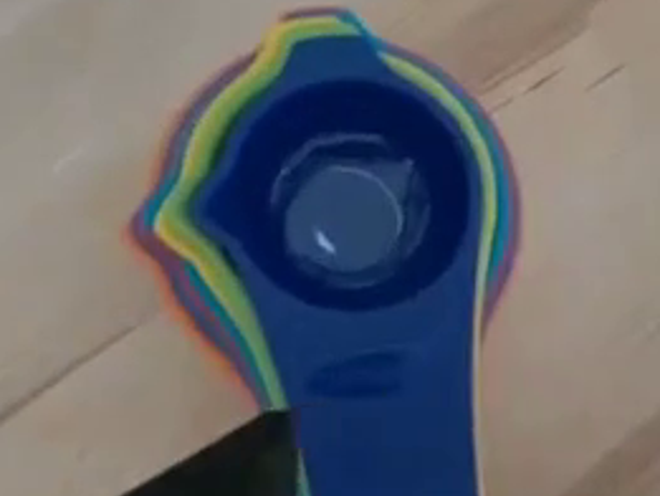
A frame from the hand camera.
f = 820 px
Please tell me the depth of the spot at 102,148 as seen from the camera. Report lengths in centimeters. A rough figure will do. 25 centimeters.
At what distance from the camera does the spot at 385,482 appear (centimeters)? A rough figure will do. 16 centimeters.
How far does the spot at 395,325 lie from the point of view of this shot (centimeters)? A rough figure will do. 16 centimeters.
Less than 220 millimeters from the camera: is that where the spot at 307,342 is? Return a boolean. True
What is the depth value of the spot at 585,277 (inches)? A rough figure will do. 9 inches.
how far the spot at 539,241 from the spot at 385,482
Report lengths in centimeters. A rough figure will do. 11 centimeters.
